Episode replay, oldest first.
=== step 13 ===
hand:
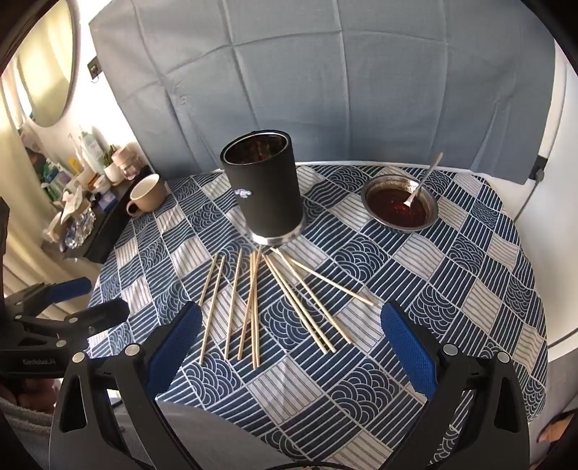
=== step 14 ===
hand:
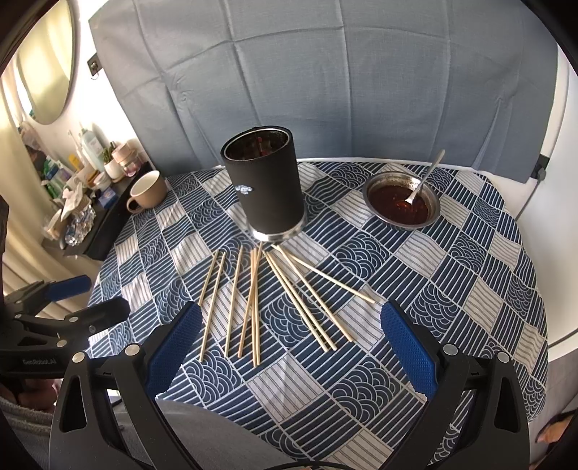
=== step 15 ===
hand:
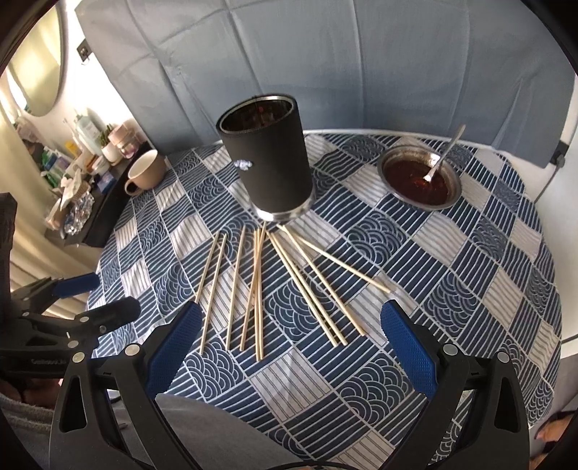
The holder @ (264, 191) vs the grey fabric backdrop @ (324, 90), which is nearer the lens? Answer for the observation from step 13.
holder
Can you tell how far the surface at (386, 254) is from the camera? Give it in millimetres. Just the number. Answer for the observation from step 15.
281
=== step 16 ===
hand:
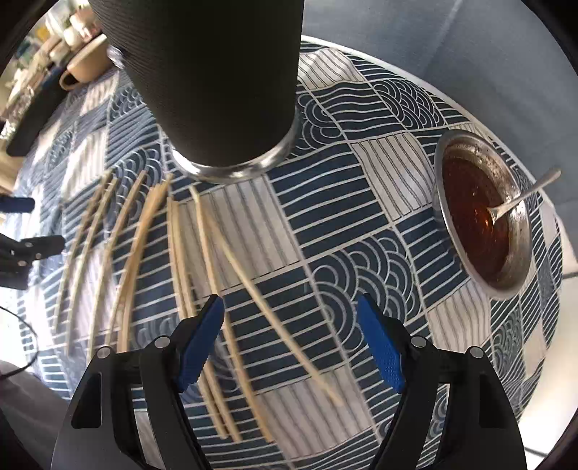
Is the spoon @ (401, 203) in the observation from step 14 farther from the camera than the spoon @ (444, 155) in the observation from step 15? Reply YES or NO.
YES
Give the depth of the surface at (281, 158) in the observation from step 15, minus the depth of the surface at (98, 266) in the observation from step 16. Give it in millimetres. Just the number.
118
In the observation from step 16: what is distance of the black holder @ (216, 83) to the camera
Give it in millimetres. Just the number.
76
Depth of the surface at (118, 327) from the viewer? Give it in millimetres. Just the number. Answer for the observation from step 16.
129
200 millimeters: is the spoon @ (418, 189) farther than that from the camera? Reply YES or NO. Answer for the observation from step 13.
YES
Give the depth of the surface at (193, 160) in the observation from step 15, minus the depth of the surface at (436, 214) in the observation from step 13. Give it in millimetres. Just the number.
178
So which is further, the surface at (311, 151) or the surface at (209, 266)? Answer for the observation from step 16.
surface at (311, 151)
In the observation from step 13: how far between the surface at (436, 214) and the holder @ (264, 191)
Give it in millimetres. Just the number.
287
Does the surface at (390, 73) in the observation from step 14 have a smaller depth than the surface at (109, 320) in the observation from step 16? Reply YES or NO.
NO
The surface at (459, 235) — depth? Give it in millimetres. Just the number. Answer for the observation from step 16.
138
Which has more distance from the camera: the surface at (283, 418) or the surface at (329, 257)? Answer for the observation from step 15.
surface at (329, 257)
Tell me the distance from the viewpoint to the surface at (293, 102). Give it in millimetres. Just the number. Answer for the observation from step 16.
133
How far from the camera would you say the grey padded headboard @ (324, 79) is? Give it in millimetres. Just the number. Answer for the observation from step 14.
337
